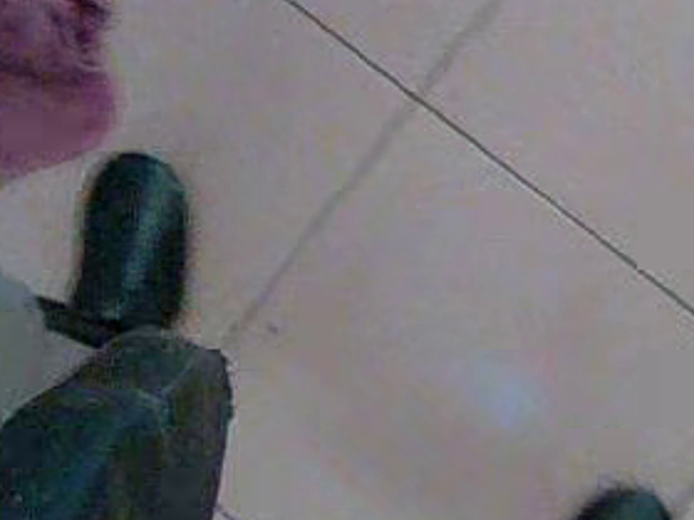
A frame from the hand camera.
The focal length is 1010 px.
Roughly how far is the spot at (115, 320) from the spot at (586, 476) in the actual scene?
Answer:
31.8 cm
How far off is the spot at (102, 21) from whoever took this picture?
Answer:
71.5 cm
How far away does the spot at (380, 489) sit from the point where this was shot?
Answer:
66.4 cm
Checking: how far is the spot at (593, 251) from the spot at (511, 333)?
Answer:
7.6 cm
